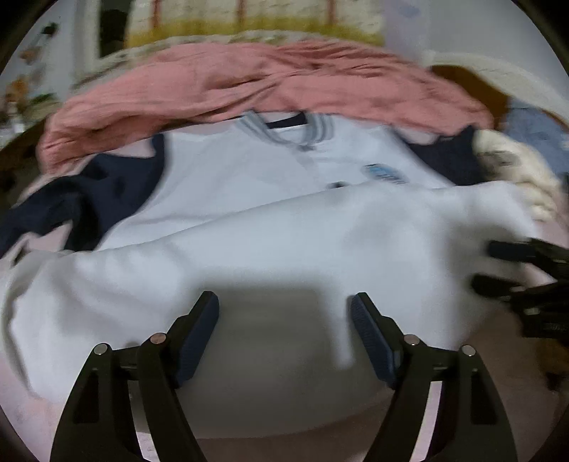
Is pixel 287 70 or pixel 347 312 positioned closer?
pixel 347 312

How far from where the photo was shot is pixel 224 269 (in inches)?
5.62

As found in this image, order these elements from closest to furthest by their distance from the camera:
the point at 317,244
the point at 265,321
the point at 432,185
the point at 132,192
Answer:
the point at 265,321
the point at 317,244
the point at 132,192
the point at 432,185

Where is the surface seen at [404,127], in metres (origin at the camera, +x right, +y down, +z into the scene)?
(0.348, -0.316, 0.499)

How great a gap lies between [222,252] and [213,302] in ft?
0.16

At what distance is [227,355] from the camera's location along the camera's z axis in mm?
104

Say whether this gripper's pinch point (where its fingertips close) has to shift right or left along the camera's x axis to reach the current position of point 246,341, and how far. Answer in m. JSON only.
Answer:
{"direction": "left", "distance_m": 0.020}

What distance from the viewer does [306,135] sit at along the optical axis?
0.36 metres

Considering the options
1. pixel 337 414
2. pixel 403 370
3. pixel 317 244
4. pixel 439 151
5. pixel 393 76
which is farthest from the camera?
pixel 393 76

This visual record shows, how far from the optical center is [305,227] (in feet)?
0.52

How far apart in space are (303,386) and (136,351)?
8.2 centimetres

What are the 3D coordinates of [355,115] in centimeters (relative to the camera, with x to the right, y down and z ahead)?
(19.2, -32.4, 49.2)

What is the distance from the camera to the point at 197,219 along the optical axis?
7.33 inches

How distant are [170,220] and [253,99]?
0.44 m

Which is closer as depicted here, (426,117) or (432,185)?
(432,185)

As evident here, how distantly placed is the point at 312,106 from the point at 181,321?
1.869ft

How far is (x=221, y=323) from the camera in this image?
0.384 ft

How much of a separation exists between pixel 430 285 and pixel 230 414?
152 millimetres

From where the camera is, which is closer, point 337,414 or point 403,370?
point 403,370

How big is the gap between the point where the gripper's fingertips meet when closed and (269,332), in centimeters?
2.5

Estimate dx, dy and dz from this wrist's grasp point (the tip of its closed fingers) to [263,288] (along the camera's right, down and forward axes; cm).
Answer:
(-1.2, -0.3, 0.3)

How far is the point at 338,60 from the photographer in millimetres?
576

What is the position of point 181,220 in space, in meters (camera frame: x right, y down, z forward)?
(-0.093, -0.015, 0.184)

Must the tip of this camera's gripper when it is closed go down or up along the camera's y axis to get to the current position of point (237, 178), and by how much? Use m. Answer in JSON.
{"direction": "up", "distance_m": 0.101}

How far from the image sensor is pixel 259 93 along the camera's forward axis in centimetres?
47.0

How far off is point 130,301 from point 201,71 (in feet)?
1.67

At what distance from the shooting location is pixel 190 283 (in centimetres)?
13.7
